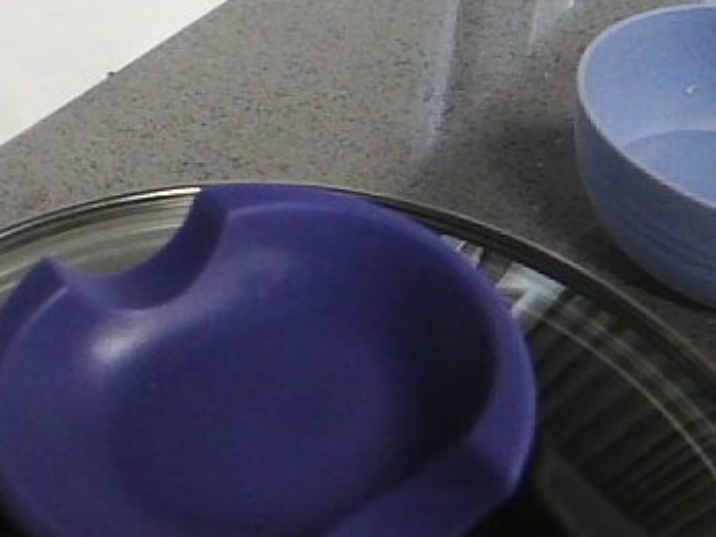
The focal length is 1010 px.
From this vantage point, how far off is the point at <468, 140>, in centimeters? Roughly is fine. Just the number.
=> 47
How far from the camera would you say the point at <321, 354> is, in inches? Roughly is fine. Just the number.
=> 5
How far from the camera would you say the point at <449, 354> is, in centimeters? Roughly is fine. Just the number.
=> 11
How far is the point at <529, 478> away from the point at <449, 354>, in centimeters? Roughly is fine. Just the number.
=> 2
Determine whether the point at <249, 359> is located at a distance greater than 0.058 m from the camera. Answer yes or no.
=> Yes.
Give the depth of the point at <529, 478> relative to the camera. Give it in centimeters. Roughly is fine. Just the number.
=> 10
